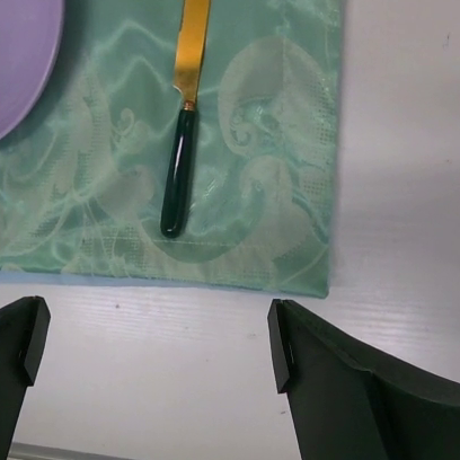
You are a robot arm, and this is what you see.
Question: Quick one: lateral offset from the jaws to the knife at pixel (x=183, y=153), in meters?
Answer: Right 0.011 meters

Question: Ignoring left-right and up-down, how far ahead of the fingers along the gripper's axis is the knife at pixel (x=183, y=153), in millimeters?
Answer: 140 millimeters

